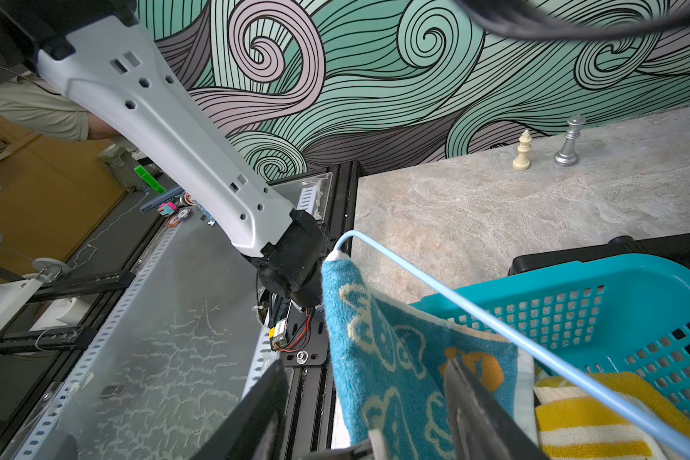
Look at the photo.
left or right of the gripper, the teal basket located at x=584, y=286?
right

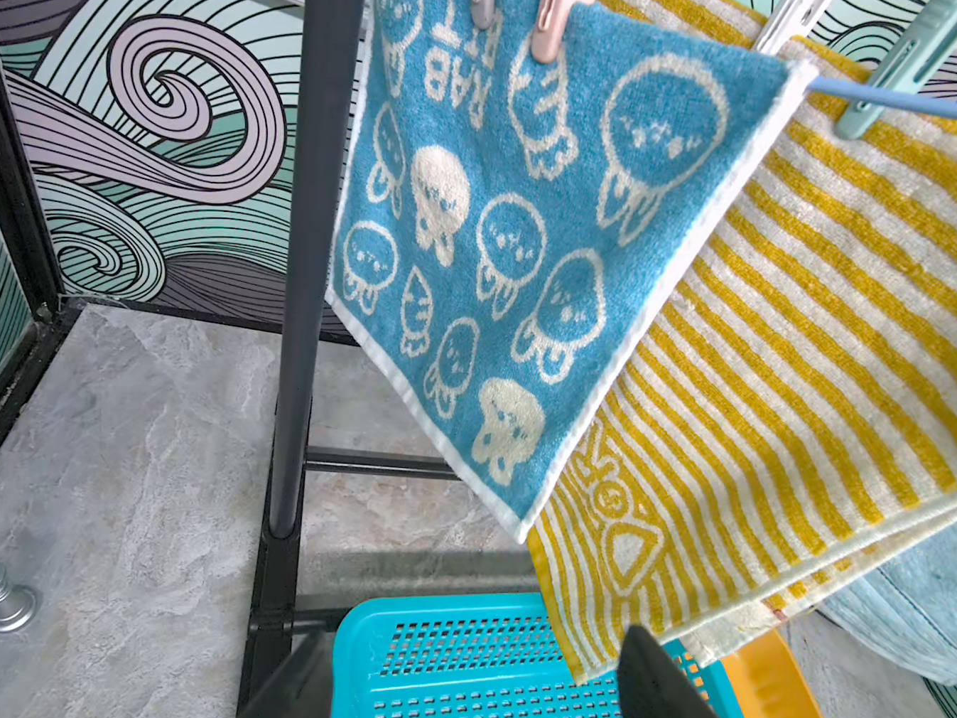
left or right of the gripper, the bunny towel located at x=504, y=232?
right

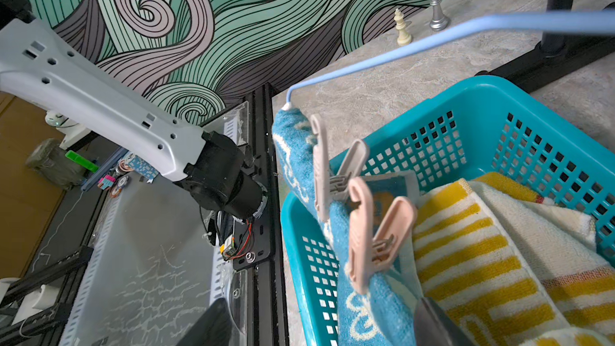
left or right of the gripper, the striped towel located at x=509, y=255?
right

